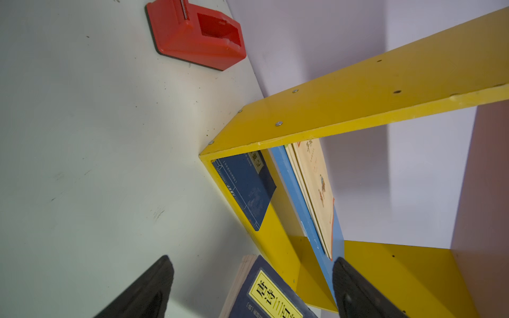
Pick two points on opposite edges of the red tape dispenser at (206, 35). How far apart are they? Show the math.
True size ~ 15.1 cm
Edge pixels: (148, 20), (244, 46)
Apparent size = sqrt((244 - 148)**2 + (46 - 20)**2) = 99 px
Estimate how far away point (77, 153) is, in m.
0.175
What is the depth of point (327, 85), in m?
0.293
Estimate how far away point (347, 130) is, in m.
0.187
